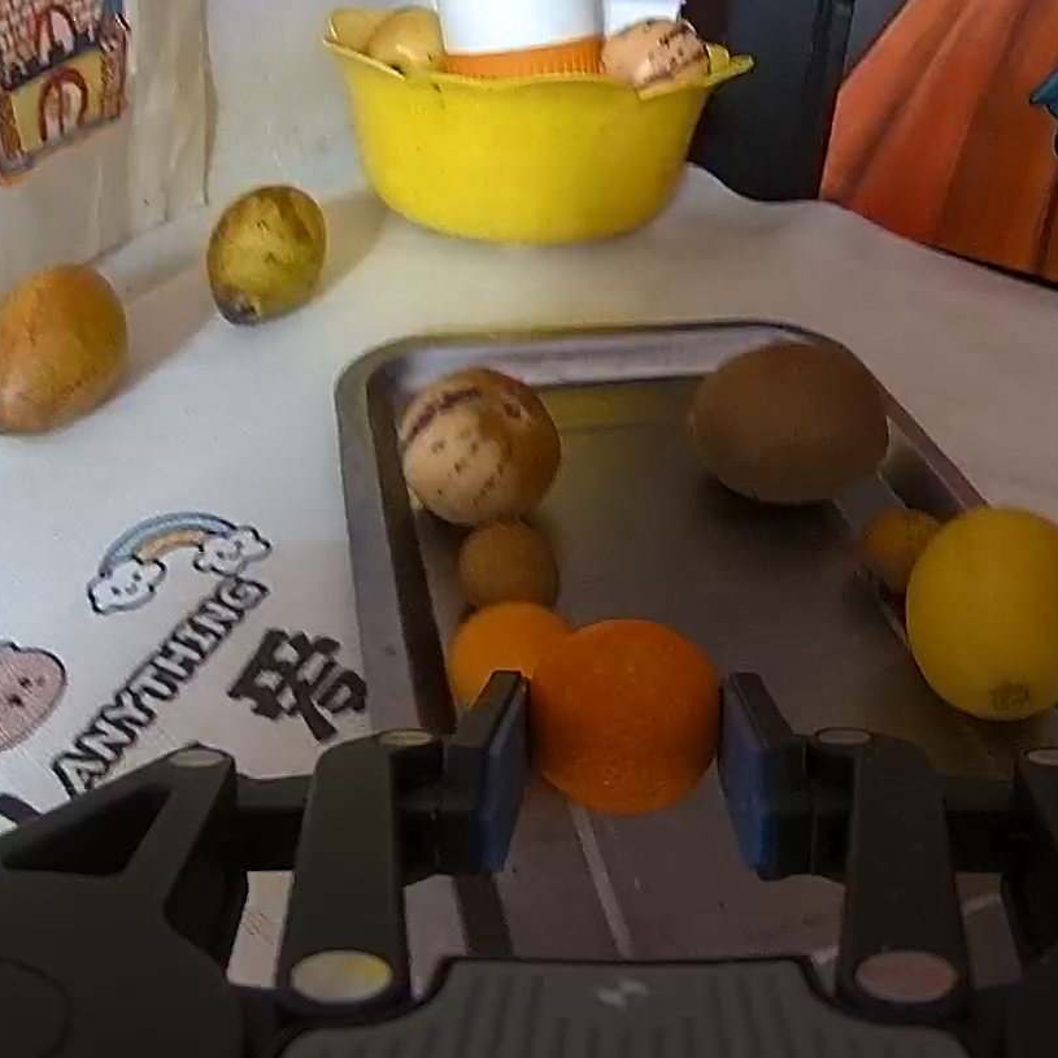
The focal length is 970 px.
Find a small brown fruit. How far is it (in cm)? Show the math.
Pixel: (506, 565)
Endpoints: (455, 566), (557, 562)
Apparent size = √((557 - 455)² + (566 - 562)²) = 102 px
Physical size ≈ 2.7 cm
Distance = focal length × physical size / apparent size = 970 × 2.7 / 102 = 25.7 cm
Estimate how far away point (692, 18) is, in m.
0.71
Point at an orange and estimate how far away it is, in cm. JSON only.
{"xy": [625, 714], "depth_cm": 14.0}
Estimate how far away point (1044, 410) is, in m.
0.40
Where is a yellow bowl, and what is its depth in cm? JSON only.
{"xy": [529, 149], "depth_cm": 41.4}
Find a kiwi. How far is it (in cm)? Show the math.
Pixel: (789, 421)
Endpoints: (687, 423), (889, 423)
Apparent size = 889 - 687 = 202 px
Physical size ≈ 6.7 cm
Distance = focal length × physical size / apparent size = 970 × 6.7 / 202 = 32.2 cm
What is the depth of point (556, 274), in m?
0.45
